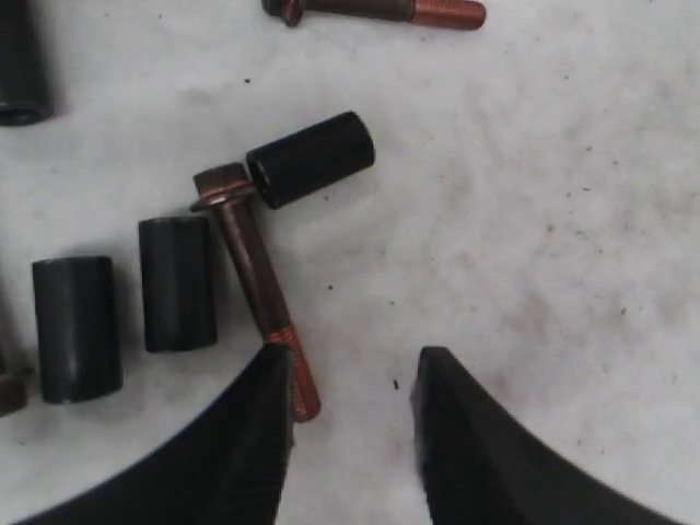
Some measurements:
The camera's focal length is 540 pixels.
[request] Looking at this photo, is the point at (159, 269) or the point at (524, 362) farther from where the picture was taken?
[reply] the point at (524, 362)
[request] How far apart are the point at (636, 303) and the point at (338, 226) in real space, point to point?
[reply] around 11.5 cm
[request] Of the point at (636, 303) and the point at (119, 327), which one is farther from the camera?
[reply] the point at (636, 303)
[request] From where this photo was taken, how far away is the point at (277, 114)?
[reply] around 16.4 cm
